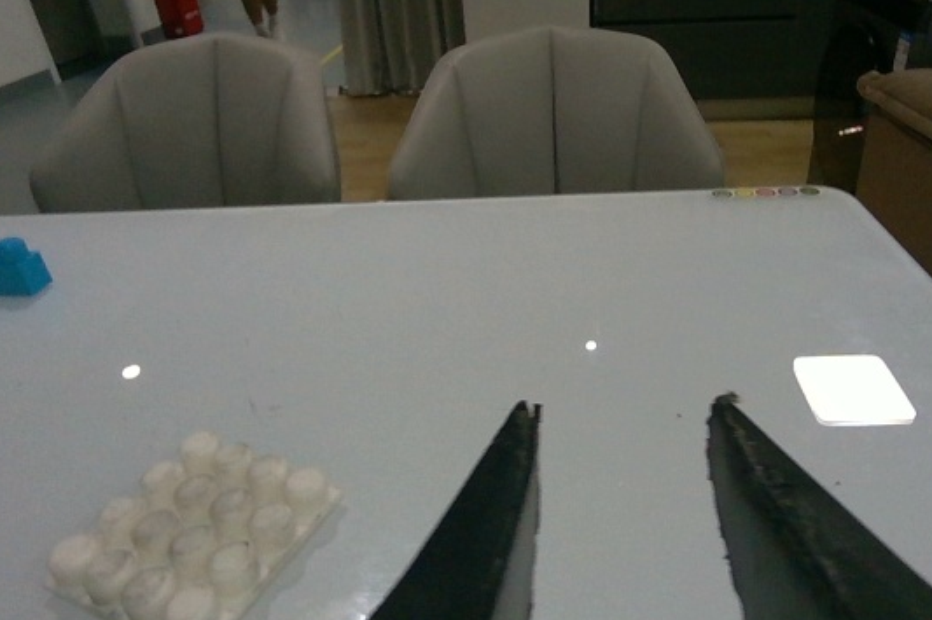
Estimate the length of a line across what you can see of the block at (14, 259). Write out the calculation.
True size ≈ 6.4 cm
Opposite edges: (14, 238), (14, 296)
Apparent size = 296 - 238 = 58 px
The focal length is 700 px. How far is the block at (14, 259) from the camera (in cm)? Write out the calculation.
Depth = focal length × true size / apparent size = 700 × 6.4 / 58 = 77.2 cm
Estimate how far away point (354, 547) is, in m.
0.451
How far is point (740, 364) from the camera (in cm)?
60.4
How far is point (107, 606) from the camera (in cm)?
40.4
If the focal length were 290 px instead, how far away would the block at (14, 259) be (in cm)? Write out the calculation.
Depth = focal length × true size / apparent size = 290 × 6.4 / 58 = 32.0 cm
